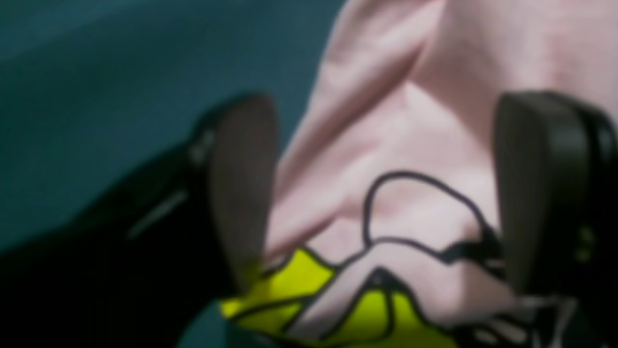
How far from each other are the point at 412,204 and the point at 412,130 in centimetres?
2.7

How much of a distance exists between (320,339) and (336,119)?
7.0cm

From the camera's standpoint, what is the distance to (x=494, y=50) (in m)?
0.135

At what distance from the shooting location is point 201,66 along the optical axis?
0.167 meters

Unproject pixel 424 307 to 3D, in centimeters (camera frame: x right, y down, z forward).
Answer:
(3.2, 3.7, 13.0)

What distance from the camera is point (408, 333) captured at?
0.138 m

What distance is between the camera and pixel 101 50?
0.167m

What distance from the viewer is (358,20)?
0.535 ft

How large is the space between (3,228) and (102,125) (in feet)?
0.143

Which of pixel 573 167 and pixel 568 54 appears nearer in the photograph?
pixel 573 167

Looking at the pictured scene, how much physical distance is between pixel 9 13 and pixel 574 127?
17.0cm

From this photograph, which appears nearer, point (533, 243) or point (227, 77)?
point (533, 243)

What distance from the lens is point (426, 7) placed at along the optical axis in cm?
15.8

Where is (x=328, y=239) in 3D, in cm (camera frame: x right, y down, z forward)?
(0.6, 2.0, 14.6)

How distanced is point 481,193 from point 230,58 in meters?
0.093

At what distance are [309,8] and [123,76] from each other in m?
0.064

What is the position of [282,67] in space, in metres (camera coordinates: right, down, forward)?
(-0.008, -0.036, 0.166)

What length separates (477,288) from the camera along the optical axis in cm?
12.7

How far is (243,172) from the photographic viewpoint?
9.6 cm

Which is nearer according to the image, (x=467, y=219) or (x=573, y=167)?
(x=573, y=167)

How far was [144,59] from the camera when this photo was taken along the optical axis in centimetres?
16.7
